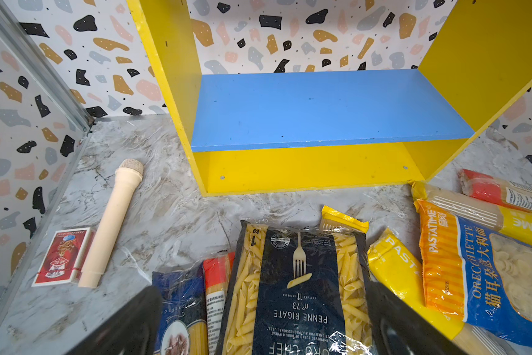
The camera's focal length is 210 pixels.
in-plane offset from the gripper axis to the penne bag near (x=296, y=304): 43 millimetres to the right, 166 millimetres down
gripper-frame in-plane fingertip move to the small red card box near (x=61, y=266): 335 millimetres to the left, 188 millimetres down
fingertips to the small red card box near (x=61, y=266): 430 millimetres
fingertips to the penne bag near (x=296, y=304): 205 millimetres
